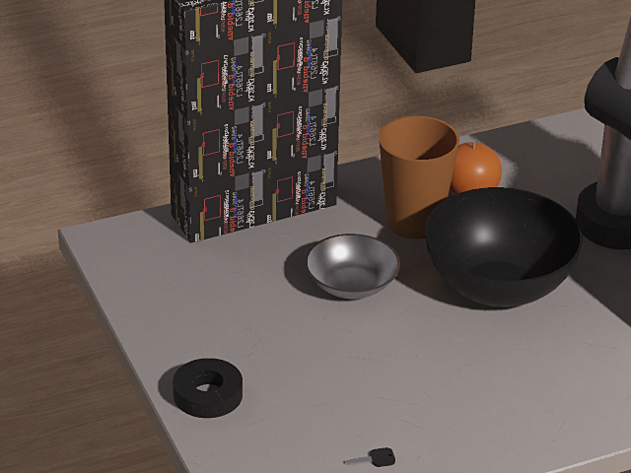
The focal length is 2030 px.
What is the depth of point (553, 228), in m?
2.214
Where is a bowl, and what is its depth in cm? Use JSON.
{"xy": [502, 244], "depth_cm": 223.8}
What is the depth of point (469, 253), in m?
2.229
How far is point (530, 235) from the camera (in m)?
2.231
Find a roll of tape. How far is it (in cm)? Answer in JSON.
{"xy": [207, 399], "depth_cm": 201.7}
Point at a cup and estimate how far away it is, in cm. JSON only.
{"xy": [415, 170], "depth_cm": 219.5}
